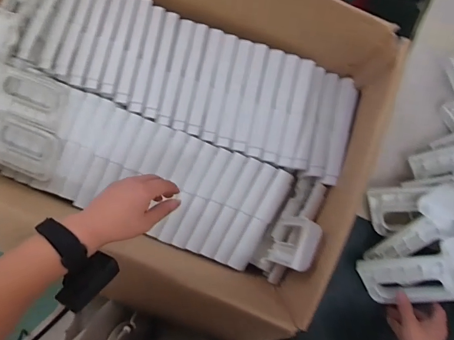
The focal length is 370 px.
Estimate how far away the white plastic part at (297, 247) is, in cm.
64.1
